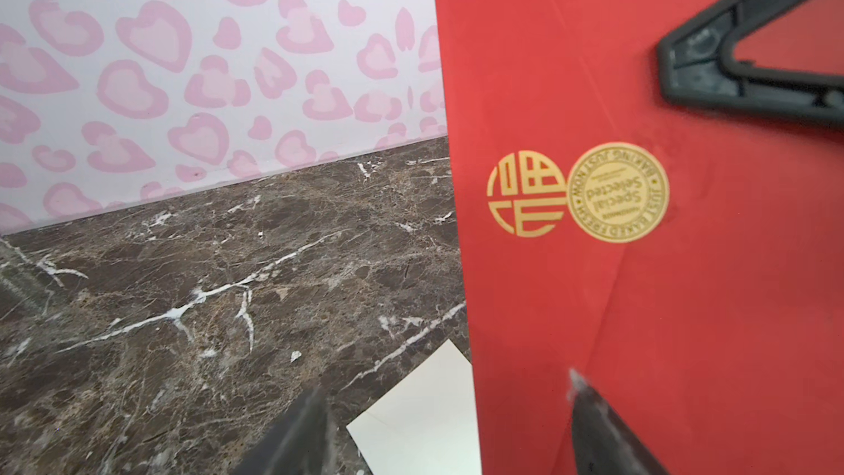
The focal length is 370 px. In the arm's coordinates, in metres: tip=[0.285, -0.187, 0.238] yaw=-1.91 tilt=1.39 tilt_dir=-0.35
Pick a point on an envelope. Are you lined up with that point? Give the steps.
Envelope: at (738, 314)
Spot straight below the gripper: below the image
Gap right in the image: about 0.069 m
Gap up in the image: about 0.008 m
Image right, in the arm's axes = (cos(yaw), sin(yaw)) = (cos(-1.91), sin(-1.91)) = (-0.333, -0.943)
Image up, in the arm's axes = (-sin(yaw), cos(yaw)) = (0.943, -0.333)
Move = gap right * image right + gap up * image up = 0.069 * (-0.333, -0.943) + 0.008 * (0.943, -0.333) = (-0.015, -0.068) m
Goal = tip + move = (0.285, -0.187) + (-0.015, -0.068) = (0.270, -0.255) m
Distance to move = sqrt((-0.015)^2 + (-0.068)^2) = 0.070 m
Lined up (within 0.02 m)? 0.070 >= 0.02, so no
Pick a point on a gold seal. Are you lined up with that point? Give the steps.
Gold seal: at (616, 184)
Spot straight below the gripper: below the image
Gap right in the image: about 0.041 m
Gap up in the image: about 0.030 m
Image right, in the arm's axes = (cos(yaw), sin(yaw)) = (cos(-1.91), sin(-1.91)) = (-0.333, -0.943)
Image up, in the arm's axes = (-sin(yaw), cos(yaw)) = (0.943, -0.333)
Move = gap right * image right + gap up * image up = 0.041 * (-0.333, -0.943) + 0.030 * (0.943, -0.333) = (0.015, -0.049) m
Goal = tip + move = (0.285, -0.187) + (0.015, -0.049) = (0.300, -0.236) m
Distance to move = sqrt(0.015^2 + (-0.049)^2) = 0.051 m
Lined up (within 0.02 m)? 0.051 >= 0.02, so no
